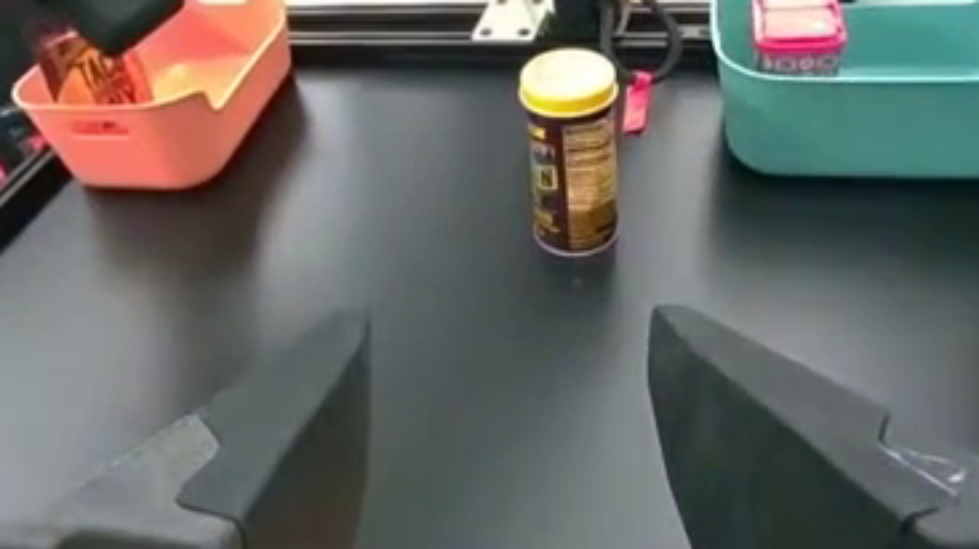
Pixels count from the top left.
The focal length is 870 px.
How far must you still advance to be level with the yellow-lidded jar?
a) 331 millimeters
b) 515 millimeters
a

With respect to the gripper, is the yellow-lidded jar located on the left or on the right?
a) right
b) left
a

Range to the teal bin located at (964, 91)?
a) 442 millimeters
b) 2024 millimeters
c) 945 millimeters
a

If I wanted my jaws lined up with the teal bin, how far would I slide sideways?
a) left by 261 millimeters
b) right by 261 millimeters
b

